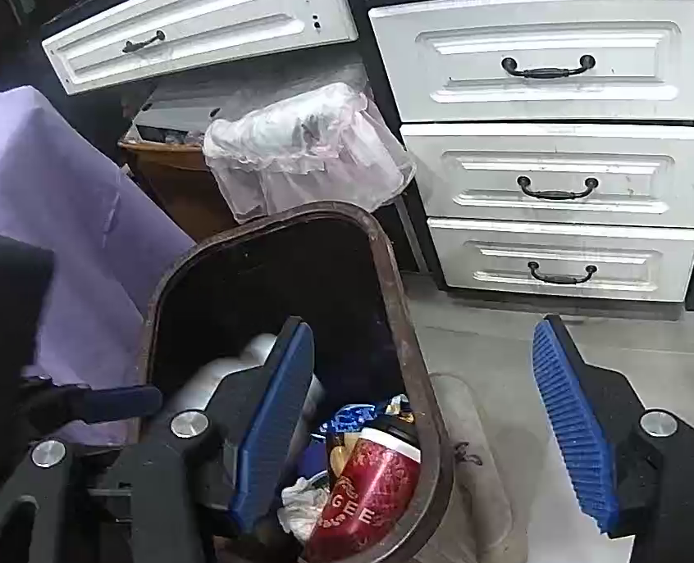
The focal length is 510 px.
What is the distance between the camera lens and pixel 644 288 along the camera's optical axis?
719 mm

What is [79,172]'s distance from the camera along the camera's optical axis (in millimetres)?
441

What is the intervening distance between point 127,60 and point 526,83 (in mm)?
699

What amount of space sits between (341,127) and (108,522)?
0.661 m

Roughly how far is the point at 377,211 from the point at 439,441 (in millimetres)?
637

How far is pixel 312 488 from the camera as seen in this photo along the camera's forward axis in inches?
19.37

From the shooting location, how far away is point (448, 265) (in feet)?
2.849

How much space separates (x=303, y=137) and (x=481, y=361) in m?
0.493

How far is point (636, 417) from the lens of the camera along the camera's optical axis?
7.9 centimetres

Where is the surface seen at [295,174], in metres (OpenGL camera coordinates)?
(-0.082, 0.165, -0.777)

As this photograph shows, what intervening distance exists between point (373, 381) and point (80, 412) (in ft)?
1.263

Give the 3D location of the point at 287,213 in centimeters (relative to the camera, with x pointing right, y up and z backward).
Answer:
(-5.2, 5.8, -43.1)

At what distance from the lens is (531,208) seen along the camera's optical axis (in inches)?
27.05

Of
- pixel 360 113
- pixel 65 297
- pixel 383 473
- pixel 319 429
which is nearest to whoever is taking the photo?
pixel 65 297

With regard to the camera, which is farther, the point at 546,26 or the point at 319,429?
the point at 319,429

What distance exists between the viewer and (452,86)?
1.955ft

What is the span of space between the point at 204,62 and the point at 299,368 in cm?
75.3

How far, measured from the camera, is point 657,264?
2.193 feet

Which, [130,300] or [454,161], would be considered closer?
[130,300]

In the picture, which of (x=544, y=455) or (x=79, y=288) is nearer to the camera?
(x=79, y=288)

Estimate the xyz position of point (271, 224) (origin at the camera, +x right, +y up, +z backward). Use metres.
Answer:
(-0.065, 0.048, -0.432)

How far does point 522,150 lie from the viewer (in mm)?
618

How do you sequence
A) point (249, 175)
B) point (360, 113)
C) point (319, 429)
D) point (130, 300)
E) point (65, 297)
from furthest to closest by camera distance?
point (249, 175) > point (360, 113) > point (319, 429) > point (130, 300) > point (65, 297)
